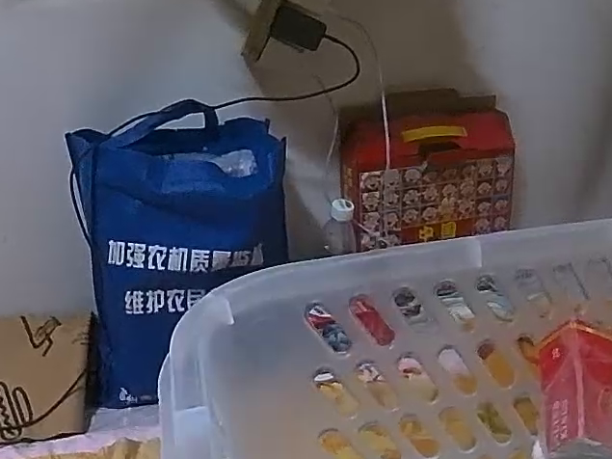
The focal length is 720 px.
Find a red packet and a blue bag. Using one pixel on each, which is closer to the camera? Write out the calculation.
Red packet: pixel (608, 401), depth: about 22.9 cm
Blue bag: pixel (185, 210), depth: about 82.3 cm
Comparison: 22.9 < 82.3
Answer: red packet
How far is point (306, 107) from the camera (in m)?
0.942
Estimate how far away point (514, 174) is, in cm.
106.2
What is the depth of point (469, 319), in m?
0.245
